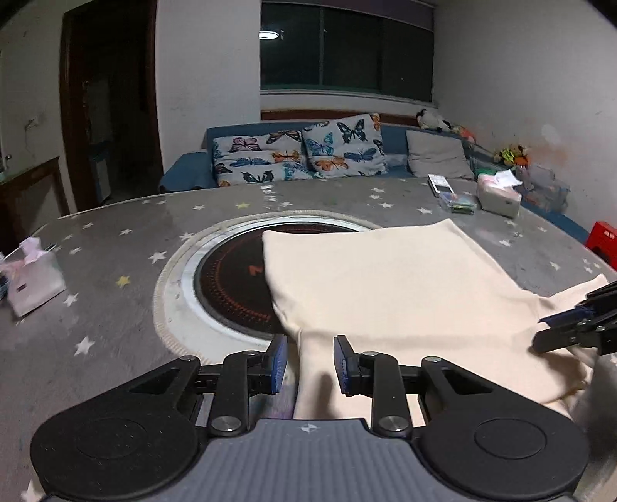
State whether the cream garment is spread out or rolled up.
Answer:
Spread out
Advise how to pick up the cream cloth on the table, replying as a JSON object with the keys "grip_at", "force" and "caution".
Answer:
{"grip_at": "a free edge or corner of the fabric", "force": "gentle but firm enough to stop slipping", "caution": "lift slowly so the cloth does not snag on the other gripper"}
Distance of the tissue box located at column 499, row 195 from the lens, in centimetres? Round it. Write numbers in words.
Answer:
forty-eight centimetres
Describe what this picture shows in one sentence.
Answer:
A gripper with black jaws is over a grey star-patterned table where a cream garment lies partly across a round black inset, with another gripper at the right and a blue sofa with butterfly-print cushions behind.
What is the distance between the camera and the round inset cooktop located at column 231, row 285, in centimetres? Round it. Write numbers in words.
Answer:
twenty-nine centimetres
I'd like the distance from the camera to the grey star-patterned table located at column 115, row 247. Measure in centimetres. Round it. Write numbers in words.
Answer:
thirty-six centimetres
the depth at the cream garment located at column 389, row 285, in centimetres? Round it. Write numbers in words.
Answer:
twenty-eight centimetres
